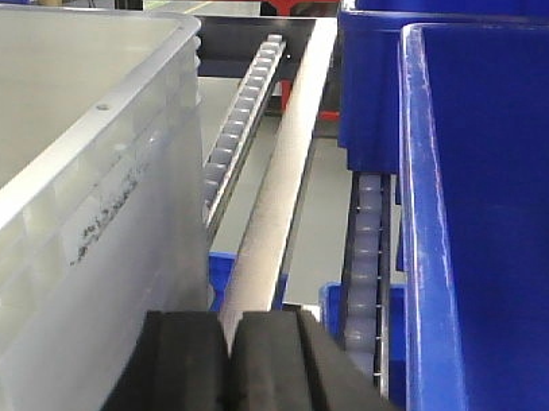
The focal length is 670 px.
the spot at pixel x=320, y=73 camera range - 91.2 centimetres
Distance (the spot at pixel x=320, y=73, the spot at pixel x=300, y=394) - 84.5 centimetres
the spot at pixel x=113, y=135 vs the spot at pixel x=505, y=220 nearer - The spot at pixel x=113, y=135
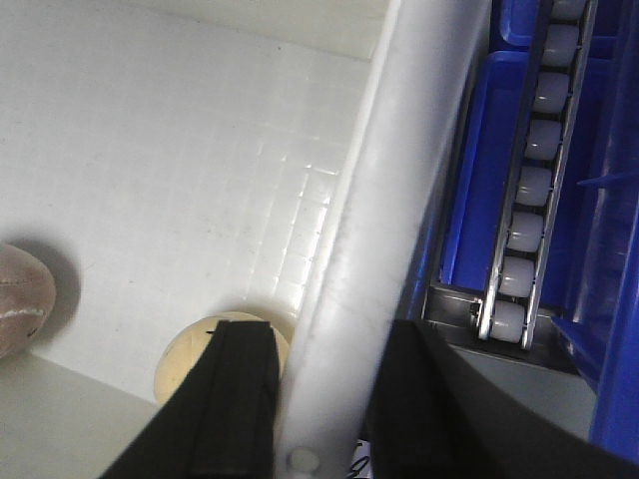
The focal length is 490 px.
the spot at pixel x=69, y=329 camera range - 36.1 centimetres
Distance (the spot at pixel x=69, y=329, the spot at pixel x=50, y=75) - 19.0 centimetres
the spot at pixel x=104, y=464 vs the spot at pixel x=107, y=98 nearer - The spot at pixel x=104, y=464
